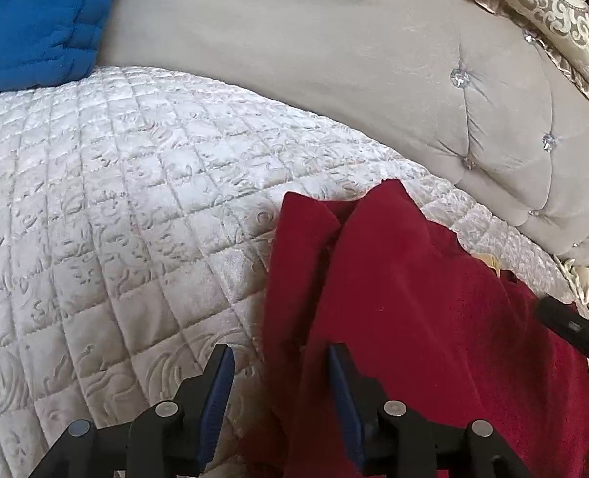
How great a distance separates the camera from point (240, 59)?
1.074ft

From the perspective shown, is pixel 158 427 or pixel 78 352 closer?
pixel 158 427

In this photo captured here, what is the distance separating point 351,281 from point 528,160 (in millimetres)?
356

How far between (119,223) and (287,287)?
0.115 m

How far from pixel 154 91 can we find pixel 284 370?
0.304 meters

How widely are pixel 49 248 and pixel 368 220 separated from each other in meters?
0.201

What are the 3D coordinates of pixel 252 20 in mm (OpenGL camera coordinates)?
(-46, 268, -290)

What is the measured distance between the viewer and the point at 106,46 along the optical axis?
1.040ft

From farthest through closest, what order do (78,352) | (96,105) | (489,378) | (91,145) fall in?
(96,105) > (91,145) > (489,378) > (78,352)

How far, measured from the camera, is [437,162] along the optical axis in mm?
357

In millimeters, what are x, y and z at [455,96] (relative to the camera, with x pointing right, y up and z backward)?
(192, 176, -295)

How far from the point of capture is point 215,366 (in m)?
0.096

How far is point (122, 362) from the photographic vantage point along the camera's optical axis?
123 millimetres

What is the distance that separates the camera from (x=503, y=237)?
13.23 inches

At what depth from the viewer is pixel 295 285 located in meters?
0.153

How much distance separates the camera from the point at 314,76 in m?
0.325

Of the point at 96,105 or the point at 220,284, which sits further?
the point at 96,105

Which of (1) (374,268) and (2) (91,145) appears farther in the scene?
(2) (91,145)

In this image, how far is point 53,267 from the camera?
13.5 cm

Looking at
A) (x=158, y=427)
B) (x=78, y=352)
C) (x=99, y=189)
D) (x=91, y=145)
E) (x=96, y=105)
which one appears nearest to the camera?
(x=158, y=427)

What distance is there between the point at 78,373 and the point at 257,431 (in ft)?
0.313

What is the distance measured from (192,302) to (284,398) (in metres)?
0.072

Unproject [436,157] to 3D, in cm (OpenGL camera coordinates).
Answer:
(18.5, 11.0, -35.3)
